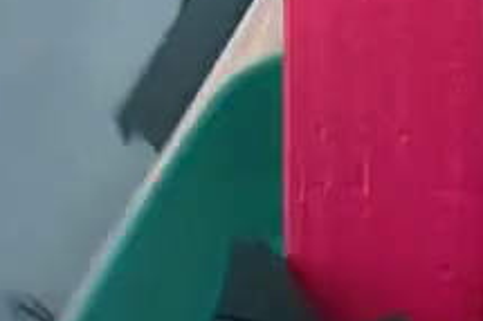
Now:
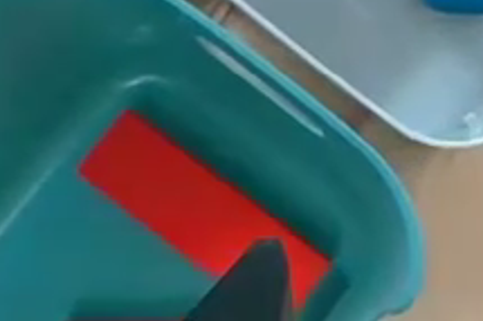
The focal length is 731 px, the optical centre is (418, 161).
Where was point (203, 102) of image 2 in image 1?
hidden
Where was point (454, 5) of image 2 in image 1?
out of view
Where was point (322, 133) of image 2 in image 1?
out of view
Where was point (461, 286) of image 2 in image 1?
out of view
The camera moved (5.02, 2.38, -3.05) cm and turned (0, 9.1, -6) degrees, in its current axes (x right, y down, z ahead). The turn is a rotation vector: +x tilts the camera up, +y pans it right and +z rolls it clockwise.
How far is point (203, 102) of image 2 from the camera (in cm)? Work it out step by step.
Match in image 1: hidden, so can't triangulate
Depth ~ 26.6 cm
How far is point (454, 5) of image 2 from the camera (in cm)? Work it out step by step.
Match in image 1: out of view, so can't triangulate
Depth ~ 26.8 cm
